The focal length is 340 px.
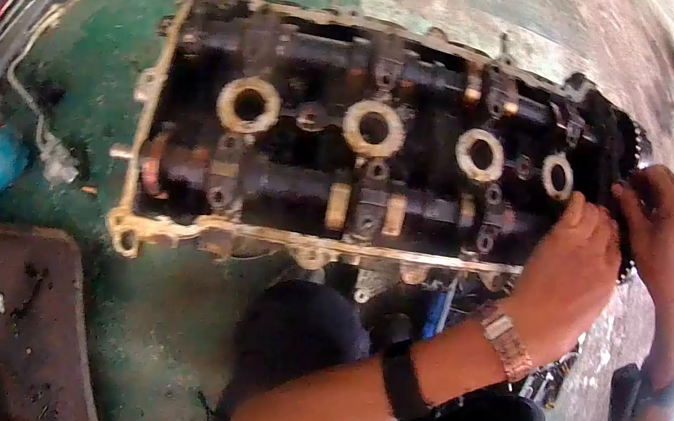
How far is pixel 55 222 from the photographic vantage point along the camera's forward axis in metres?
0.575

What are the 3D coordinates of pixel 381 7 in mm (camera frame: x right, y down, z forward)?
(140, -582, 845)

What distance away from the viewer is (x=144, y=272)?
0.630 metres

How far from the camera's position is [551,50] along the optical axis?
97.6cm

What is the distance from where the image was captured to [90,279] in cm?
61.3

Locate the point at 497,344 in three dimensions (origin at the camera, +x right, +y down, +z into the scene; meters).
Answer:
(0.107, 0.089, 0.193)

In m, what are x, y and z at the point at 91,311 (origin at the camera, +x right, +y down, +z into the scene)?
(-0.567, 0.249, 0.611)

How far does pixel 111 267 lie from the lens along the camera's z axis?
618mm

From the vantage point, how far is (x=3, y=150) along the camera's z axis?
1.701 ft

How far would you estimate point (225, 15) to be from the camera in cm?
21.4

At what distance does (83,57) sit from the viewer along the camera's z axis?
2.075 ft

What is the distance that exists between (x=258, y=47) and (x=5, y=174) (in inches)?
31.58

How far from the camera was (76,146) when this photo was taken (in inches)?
24.26
